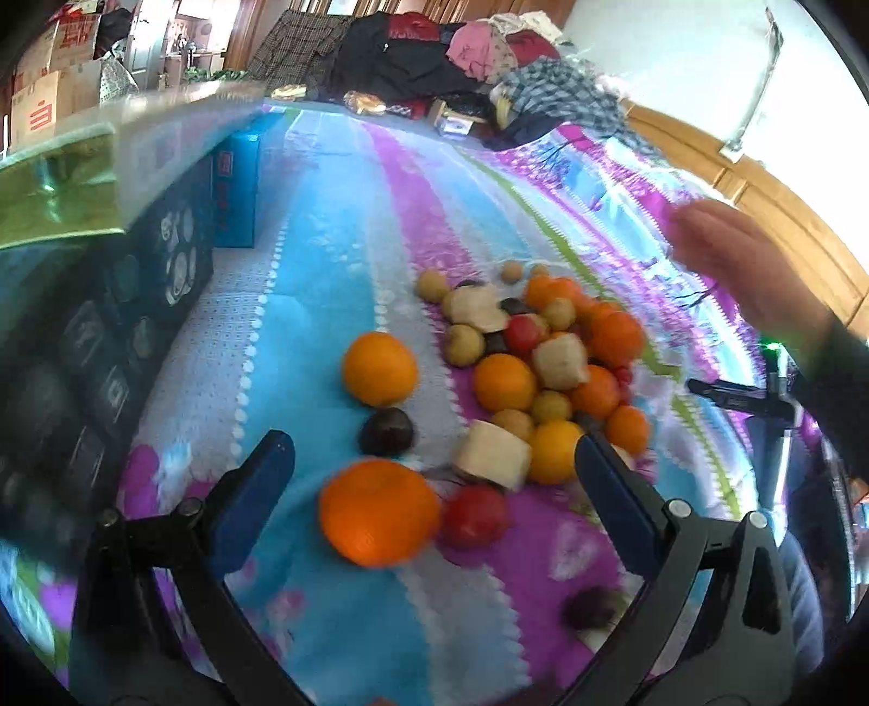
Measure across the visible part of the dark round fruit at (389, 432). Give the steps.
Physical span ≈ 2.5 cm
Endpoints: (360, 429), (416, 436)
Span in pixels = √((416 - 360)² + (436 - 429)²) = 56 px
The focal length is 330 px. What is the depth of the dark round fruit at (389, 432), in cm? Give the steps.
Distance = focal length · physical span / span in pixels = 330 · 2.5 / 56 = 14.7 cm
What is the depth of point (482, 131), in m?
1.234
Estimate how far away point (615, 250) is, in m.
0.601
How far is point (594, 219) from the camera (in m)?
0.709
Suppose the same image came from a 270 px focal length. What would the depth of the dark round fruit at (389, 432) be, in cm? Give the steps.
Distance = focal length · physical span / span in pixels = 270 · 2.5 / 56 = 12.1 cm
